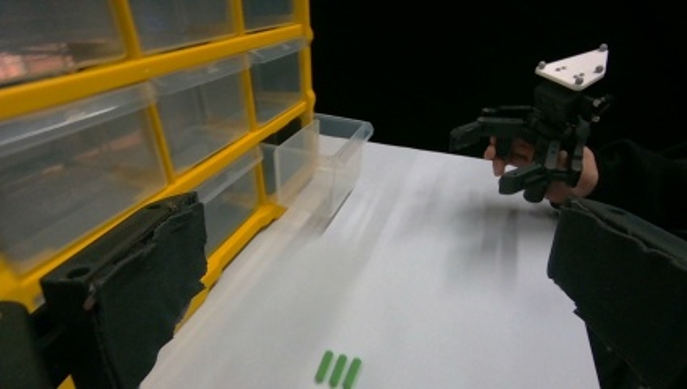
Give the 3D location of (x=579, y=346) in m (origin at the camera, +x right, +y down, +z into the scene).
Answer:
(0.201, 0.129, 0.295)

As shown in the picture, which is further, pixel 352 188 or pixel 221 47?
pixel 352 188

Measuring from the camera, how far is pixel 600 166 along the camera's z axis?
0.403 meters

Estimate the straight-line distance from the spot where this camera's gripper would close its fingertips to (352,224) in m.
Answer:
0.330

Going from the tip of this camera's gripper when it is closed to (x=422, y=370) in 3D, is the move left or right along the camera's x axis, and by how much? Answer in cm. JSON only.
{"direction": "right", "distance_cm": 5.3}

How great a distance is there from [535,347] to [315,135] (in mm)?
346

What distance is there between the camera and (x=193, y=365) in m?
0.275

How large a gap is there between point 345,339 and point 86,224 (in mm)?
212

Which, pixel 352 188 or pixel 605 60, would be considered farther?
pixel 352 188

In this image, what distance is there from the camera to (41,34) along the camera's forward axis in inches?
7.69

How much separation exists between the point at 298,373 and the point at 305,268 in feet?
0.388

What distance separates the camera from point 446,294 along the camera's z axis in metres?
0.343

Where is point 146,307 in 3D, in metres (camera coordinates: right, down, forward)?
(-0.037, 0.022, 0.066)

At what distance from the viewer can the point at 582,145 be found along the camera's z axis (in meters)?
0.343

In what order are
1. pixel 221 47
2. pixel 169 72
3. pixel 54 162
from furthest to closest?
pixel 221 47 → pixel 169 72 → pixel 54 162

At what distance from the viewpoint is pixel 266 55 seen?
1.169 ft

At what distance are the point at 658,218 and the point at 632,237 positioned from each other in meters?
0.431

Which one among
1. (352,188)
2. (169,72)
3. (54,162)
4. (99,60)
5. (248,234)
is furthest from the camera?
(352,188)

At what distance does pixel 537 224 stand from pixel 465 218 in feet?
0.292

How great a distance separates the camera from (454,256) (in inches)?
15.40

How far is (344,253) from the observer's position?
0.392 meters

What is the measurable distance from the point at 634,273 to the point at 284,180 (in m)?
0.363

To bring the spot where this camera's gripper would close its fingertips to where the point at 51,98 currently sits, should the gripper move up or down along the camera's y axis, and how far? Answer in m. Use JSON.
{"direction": "up", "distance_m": 0.060}

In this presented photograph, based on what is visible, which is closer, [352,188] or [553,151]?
[553,151]

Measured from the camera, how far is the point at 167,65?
0.257 m

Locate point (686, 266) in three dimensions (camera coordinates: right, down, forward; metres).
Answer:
(0.059, 0.012, 0.060)

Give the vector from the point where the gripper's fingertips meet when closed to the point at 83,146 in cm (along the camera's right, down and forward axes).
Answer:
(-17.2, -3.6, 10.5)
